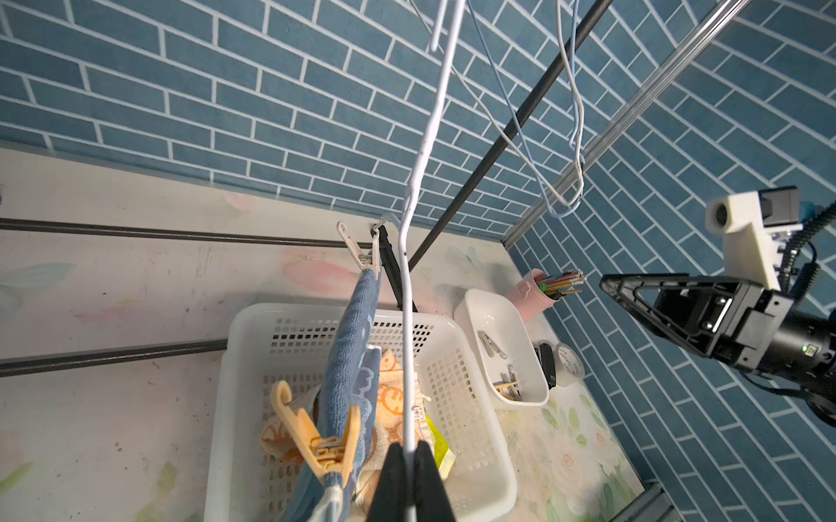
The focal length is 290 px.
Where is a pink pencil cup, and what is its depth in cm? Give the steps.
Pixel: (529, 299)
Edges: (521, 280), (544, 310)
Apparent size = √((544 - 521)² + (310 - 280)²) = 38 px
True size ≈ 8.9 cm
Depth = focal length × true size / apparent size = 290 × 8.9 / 38 = 67.9 cm
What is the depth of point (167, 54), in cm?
40.3
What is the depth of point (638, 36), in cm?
60.8
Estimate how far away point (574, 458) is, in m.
0.61
